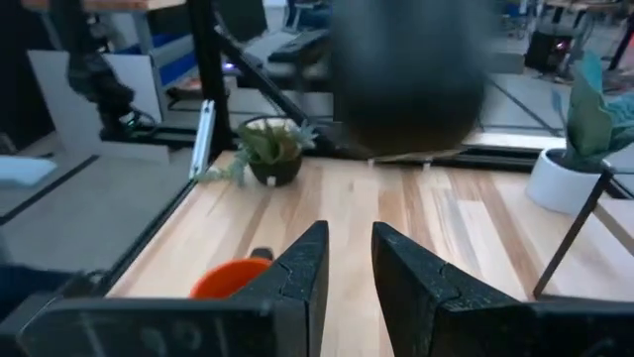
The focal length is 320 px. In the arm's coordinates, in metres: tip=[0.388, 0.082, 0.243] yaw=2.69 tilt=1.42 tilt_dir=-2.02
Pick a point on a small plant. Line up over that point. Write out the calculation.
Small plant: at (269, 149)
Going straight down, the gripper lands: below the image
Offset right in the image ≈ -0.092 m
Offset up in the image ≈ 0.381 m
Image right, in the arm's axes = (cos(yaw), sin(yaw)) = (cos(2.69), sin(2.69)) = (-0.900, 0.436)
Image up, in the arm's axes = (-sin(yaw), cos(yaw)) = (-0.436, -0.900)
Move = offset right · image right + offset up · image up = -0.092 · (-0.900, 0.436) + 0.381 · (-0.436, -0.900) = (-0.083, -0.383) m
Goal = tip + move = (0.388, 0.082) + (-0.083, -0.383) = (0.305, -0.301) m
Distance to move = √((-0.083)² + (-0.383)²) = 0.392 m
Lined up already (within 0.02 m)? 0.392 ≥ 0.02, so no
